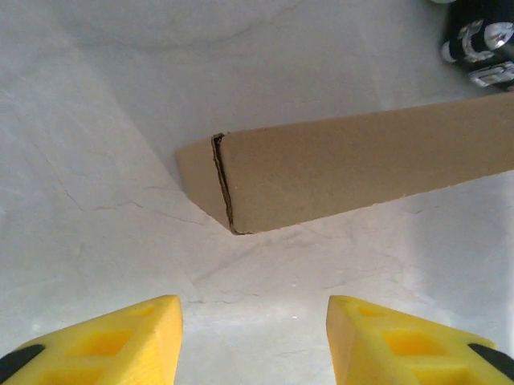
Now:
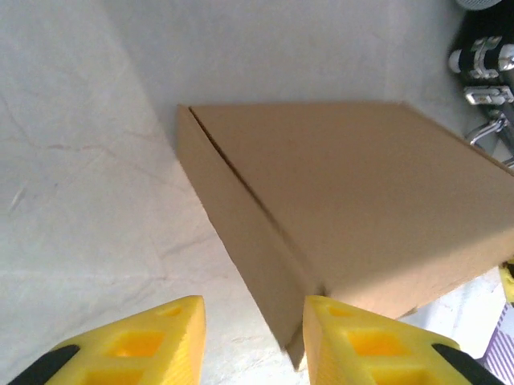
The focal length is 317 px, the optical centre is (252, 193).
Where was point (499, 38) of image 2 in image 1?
[481, 20]
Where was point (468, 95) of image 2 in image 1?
[475, 79]
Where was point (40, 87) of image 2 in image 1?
[82, 168]
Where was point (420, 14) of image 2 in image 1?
[394, 22]
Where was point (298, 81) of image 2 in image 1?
[284, 113]
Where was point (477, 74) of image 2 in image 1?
[473, 59]
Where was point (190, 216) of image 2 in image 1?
[212, 245]
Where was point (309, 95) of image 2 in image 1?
[298, 122]
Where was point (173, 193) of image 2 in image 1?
[194, 228]
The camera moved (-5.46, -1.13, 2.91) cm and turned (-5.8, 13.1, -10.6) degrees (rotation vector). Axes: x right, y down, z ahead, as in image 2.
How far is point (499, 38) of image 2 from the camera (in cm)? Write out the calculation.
In image 1: (481, 20)
Lens distortion: small
Without the rotation = (481, 20) rotated by (5.8, -13.1, 10.6) degrees = (420, 39)
Parallax in x = 420 − 499 = -79 px
Pixels from centre = 420 − 252 = 168 px
Depth = (focal length × move right − pixels from centre × move ahead) ÷ parallax = (317 × (-5.46) − 168 × 2.91) ÷ (-79) = (-1730.82 − 488.88) ÷ (-79) = -2219.7 ÷ (-79) = 28.1 cm
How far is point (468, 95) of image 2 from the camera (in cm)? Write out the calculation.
In image 1: (475, 79)
Lens distortion: small
Without the rotation = (475, 79) rotated by (5.8, -13.1, 10.6) degrees = (403, 92)
Parallax in x = 403 − 468 = -65 px
Pixels from centre = 403 − 252 = 151 px
Depth = (focal length × move right − pixels from centre × move ahead) ÷ parallax = (317 × (-5.46) − 151 × 2.91) ÷ (-65) = (-1730.82 − 439.41) ÷ (-65) = -2170.23 ÷ (-65) = 33.4 cm
